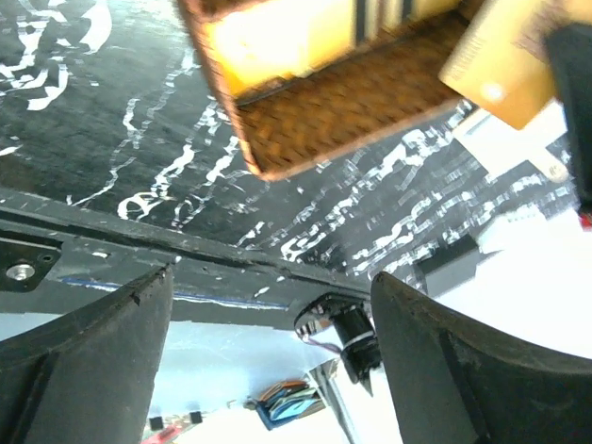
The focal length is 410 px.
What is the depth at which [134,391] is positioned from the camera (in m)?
0.109

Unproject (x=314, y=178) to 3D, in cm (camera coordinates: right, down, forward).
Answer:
(1.7, -4.2, 39.8)

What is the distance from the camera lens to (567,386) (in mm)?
52

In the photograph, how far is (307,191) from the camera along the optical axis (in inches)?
16.21

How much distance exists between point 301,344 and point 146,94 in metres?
0.652

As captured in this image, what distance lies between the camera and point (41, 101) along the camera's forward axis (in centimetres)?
23.4

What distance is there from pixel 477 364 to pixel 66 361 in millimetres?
75

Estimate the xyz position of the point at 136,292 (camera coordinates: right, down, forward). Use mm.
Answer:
(-45, 20, 112)

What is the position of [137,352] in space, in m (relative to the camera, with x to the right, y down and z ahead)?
(-0.044, 0.036, 0.111)

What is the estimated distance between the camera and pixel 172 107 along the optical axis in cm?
27.3

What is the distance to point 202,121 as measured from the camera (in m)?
0.292

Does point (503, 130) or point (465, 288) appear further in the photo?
point (465, 288)

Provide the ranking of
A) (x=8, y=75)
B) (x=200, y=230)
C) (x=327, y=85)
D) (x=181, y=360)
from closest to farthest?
(x=8, y=75), (x=327, y=85), (x=200, y=230), (x=181, y=360)

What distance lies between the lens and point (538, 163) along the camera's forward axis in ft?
1.848

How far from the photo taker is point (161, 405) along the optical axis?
2.609 feet

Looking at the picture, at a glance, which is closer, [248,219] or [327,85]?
[327,85]

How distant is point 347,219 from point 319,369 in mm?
655

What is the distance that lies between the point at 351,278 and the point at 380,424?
0.504m

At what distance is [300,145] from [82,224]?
7.84 inches

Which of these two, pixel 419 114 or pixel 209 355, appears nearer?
pixel 419 114

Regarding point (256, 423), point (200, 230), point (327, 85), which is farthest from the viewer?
point (256, 423)

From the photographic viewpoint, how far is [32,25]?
202 mm

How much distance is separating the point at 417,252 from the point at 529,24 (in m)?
0.484
